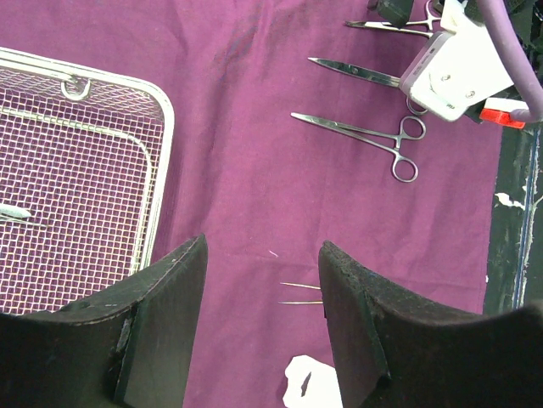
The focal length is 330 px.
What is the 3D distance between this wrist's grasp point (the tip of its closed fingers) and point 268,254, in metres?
0.150

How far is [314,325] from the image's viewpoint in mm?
304

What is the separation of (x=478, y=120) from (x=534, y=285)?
0.846ft

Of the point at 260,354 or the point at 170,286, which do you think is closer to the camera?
the point at 170,286

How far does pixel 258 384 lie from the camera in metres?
0.291

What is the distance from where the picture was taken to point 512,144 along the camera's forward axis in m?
0.363

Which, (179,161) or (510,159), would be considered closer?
(179,161)

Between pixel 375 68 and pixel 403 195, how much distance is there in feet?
0.421

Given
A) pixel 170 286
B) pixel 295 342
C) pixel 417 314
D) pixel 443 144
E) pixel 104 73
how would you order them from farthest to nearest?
1. pixel 443 144
2. pixel 295 342
3. pixel 104 73
4. pixel 170 286
5. pixel 417 314

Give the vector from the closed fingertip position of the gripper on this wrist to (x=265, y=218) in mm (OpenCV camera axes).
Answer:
(2, -8, 149)

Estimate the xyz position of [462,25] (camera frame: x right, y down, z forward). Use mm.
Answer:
(114, -104, 189)

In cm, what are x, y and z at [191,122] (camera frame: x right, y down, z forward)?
(-6.3, -7.1, 28.4)

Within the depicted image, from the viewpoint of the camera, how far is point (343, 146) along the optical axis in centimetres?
31.8

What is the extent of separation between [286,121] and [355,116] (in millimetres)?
70

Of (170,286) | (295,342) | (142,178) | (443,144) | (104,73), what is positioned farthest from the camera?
(443,144)

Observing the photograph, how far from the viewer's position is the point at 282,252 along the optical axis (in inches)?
11.82

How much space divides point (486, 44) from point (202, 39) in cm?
21.6

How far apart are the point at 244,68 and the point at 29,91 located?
17.2 cm

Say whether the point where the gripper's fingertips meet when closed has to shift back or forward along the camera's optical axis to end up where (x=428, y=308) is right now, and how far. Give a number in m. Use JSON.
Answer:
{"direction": "back", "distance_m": 0.075}

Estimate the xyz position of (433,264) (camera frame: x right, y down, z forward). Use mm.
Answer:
(170, 59, 332)

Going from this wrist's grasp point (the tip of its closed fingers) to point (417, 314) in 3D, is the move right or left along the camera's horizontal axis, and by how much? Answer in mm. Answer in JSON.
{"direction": "right", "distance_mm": 34}

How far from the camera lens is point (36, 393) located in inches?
1.82

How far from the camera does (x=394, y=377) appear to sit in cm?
6.4

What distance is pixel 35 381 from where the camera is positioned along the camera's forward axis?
46 mm

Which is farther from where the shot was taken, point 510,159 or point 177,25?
point 510,159

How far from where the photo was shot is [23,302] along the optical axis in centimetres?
25.3

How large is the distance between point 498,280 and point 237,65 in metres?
0.348
